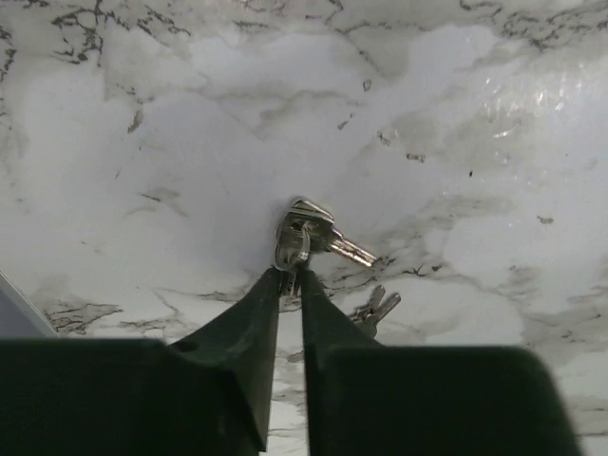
what is distance between the surface at column 288, row 177 and the surface at column 408, row 43
Measure in centimeters.
=> About 5.5 cm.
what is distance between the surface at column 166, row 407 and the surface at column 561, row 40
Measure in centimeters.
=> About 12.6 cm.
what is distance between the surface at column 491, row 425 and the surface at column 296, row 109
Measure in centimeters.
=> About 10.3 cm.
Depth of the surface at column 296, row 109 from the viewer? Measure in centimeters.
=> About 11.5 cm.
Depth of the surface at column 198, row 215 from the viewer? Measure in centimeters.
=> About 13.9 cm.
Compute the depth of the surface at column 561, row 40 in camera coordinates. Measure in centimeters.
=> About 10.0 cm.
How far does the camera sit from the surface at column 288, row 177? Measure in centimeters.
=> About 12.8 cm.
